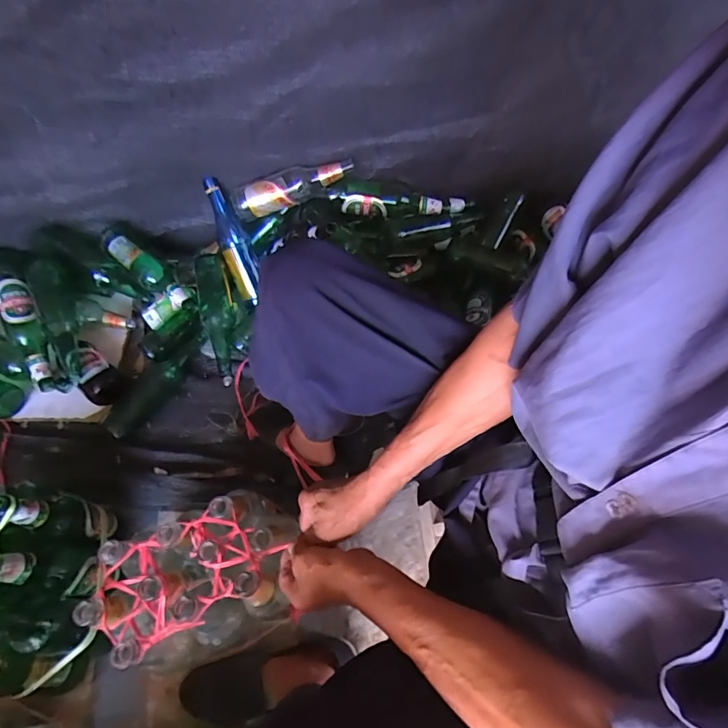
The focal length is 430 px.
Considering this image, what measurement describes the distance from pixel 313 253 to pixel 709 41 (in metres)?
0.312

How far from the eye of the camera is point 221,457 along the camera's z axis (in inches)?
32.01

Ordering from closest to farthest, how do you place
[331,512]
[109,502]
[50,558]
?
[331,512]
[50,558]
[109,502]

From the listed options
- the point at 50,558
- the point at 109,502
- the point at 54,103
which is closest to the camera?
the point at 50,558

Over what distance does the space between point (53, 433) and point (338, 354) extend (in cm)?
68.3

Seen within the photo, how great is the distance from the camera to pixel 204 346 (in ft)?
2.912

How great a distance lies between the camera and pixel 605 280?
24.4 centimetres

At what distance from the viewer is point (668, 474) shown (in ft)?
0.738

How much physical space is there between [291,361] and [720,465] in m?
0.380

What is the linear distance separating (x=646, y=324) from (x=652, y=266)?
3.1cm

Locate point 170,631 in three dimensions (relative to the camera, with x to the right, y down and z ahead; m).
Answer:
(-0.217, 0.300, 0.473)

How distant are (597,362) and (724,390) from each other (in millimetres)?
62

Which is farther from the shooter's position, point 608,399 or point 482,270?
point 482,270

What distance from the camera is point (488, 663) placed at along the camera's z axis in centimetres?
29.9

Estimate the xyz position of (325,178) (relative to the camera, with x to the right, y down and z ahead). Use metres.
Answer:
(-0.078, -0.366, 0.871)

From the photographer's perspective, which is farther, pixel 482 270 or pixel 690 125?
pixel 482 270

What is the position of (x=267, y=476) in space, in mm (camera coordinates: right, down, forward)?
(-183, 214, 809)

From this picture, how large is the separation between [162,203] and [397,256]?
0.498 metres

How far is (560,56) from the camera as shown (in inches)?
31.98

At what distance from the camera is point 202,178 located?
85.7 cm

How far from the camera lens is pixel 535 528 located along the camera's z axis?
1.171 ft

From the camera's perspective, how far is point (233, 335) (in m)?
0.877

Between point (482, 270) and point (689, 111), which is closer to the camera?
point (689, 111)
